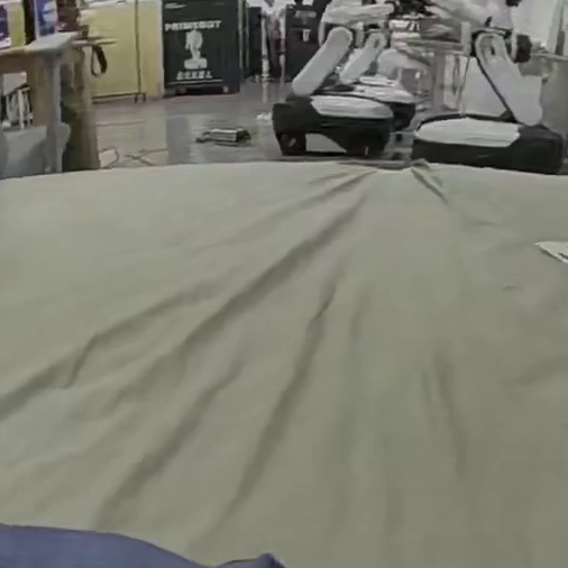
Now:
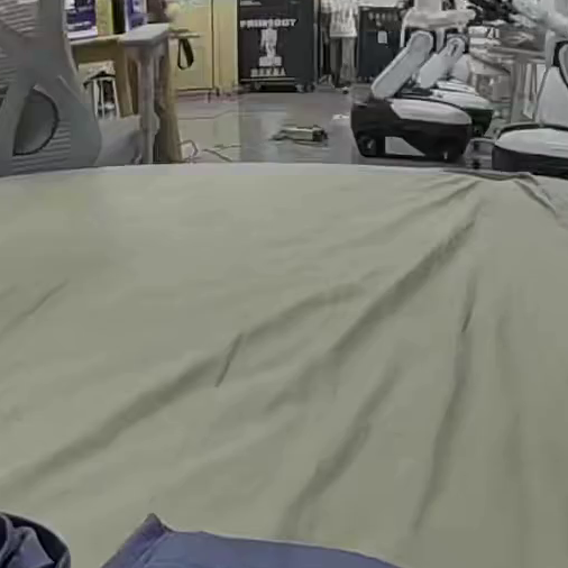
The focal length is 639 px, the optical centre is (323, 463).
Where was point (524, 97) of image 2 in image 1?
[446, 88]
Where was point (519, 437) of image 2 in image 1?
[352, 418]
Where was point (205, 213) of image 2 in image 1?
[91, 220]
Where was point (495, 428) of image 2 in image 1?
[330, 411]
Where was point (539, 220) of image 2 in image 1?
[425, 206]
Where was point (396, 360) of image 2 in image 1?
[243, 352]
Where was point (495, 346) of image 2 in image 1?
[347, 331]
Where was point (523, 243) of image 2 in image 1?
[401, 229]
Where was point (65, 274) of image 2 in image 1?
out of view
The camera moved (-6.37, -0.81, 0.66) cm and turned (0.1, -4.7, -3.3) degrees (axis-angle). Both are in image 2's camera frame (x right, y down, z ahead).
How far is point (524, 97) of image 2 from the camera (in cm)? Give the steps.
Match in image 1: (446, 88)
Lens distortion: too large to triangulate
Depth: about 338.8 cm
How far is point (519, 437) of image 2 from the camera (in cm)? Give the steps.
Match in image 1: (352, 418)
Lens distortion: too large to triangulate
Depth: about 35.4 cm
